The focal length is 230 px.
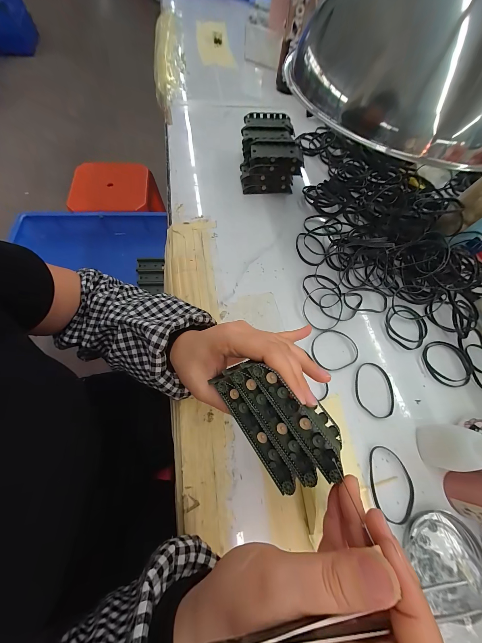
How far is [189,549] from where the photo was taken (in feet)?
0.597

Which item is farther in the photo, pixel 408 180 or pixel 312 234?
pixel 408 180

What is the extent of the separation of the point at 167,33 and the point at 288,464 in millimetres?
1090

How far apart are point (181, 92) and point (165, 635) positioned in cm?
89.3

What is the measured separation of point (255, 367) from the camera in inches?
6.71

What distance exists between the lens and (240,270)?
1.190ft

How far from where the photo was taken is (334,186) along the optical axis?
0.446 m

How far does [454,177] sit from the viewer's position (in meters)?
0.475

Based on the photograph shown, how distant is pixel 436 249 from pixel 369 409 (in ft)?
0.822

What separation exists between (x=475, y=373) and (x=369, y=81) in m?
0.376

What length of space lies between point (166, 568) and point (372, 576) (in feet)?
0.461

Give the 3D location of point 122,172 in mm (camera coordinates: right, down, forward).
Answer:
(-497, -627, 972)

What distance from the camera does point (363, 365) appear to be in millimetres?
309

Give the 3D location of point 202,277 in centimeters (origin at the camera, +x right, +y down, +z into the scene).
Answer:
(-5.8, -6.7, 34.7)

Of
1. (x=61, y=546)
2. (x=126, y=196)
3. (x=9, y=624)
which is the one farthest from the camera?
(x=126, y=196)

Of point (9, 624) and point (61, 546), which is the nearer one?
point (9, 624)

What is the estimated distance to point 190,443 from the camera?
0.258 m

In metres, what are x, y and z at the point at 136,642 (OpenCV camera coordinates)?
(-0.057, 0.177, 0.127)

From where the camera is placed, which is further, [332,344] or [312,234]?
[312,234]

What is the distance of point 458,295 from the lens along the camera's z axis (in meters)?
0.366

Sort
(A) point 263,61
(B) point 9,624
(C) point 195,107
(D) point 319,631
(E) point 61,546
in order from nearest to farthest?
(D) point 319,631
(B) point 9,624
(E) point 61,546
(C) point 195,107
(A) point 263,61

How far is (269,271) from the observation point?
36.8cm

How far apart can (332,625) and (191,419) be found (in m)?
0.193
